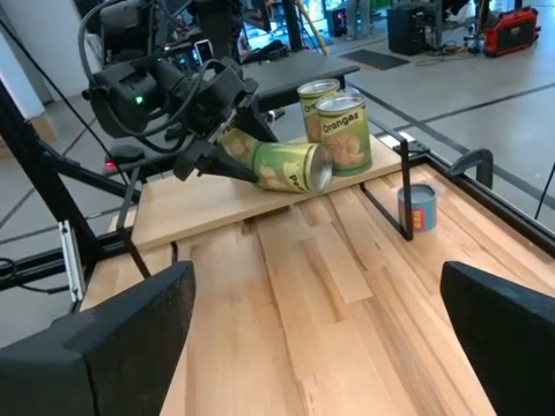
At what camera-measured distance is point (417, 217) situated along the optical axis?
607 millimetres

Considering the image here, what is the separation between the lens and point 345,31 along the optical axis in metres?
5.82

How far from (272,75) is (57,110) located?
5.27m

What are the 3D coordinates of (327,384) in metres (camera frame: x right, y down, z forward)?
(0.059, 0.205, 0.432)

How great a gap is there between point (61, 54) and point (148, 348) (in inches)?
242.63

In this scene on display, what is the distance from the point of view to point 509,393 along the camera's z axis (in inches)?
3.11

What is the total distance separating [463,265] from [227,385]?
1.408 ft

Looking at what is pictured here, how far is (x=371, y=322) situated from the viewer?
49.0 cm

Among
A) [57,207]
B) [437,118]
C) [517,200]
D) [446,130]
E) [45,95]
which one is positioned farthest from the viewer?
[45,95]

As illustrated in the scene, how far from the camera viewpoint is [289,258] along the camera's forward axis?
0.64 m

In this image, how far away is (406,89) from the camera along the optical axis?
3811mm

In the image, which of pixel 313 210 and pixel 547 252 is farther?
pixel 313 210

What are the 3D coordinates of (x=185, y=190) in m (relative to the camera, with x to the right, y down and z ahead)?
(-0.148, -0.029, 0.614)

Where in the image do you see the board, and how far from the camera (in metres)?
[199, 207], 0.555 metres

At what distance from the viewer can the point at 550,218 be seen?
1816 mm

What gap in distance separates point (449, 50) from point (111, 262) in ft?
16.06

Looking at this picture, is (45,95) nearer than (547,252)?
No

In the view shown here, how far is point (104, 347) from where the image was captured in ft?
0.21
